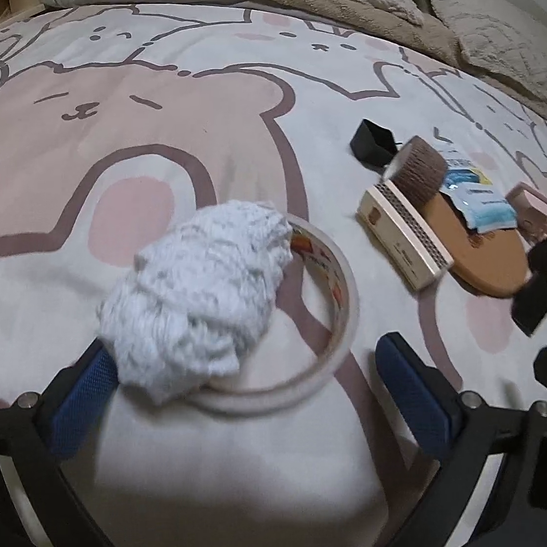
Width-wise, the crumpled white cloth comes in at 45mm.
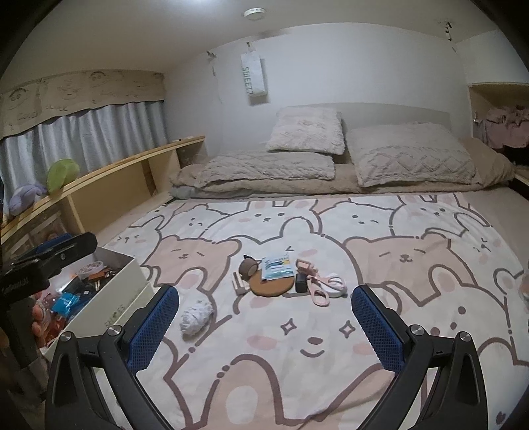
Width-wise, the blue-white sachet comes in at 70mm.
